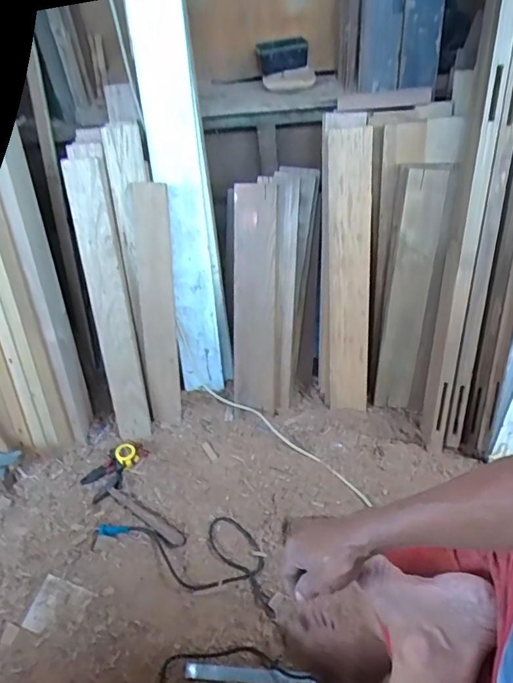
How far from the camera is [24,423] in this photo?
1.45 metres

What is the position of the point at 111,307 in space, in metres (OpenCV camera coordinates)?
(-0.390, -0.093, 1.378)

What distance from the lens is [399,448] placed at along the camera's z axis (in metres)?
1.38

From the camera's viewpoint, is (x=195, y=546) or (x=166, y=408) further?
(x=166, y=408)

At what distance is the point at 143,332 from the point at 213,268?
26.8 cm

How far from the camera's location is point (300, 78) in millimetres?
1287

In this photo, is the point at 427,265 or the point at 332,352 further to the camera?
the point at 332,352

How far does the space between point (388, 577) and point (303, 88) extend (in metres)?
1.16

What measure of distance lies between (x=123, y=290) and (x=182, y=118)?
45.9 centimetres

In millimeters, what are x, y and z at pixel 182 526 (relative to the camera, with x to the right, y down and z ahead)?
(-188, 471, 1299)

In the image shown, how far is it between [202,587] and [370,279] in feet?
2.86

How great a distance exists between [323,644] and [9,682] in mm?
691

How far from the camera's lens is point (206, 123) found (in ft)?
4.74

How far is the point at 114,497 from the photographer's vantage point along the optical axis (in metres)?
1.36

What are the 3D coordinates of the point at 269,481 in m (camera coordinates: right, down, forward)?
(0.036, 0.375, 1.370)

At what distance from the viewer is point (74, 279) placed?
1.50 metres

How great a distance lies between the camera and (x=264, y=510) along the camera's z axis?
4.290 feet

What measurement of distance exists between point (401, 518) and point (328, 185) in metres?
0.94

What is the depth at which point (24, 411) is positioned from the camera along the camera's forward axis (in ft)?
4.71

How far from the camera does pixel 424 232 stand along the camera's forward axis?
1.26 metres
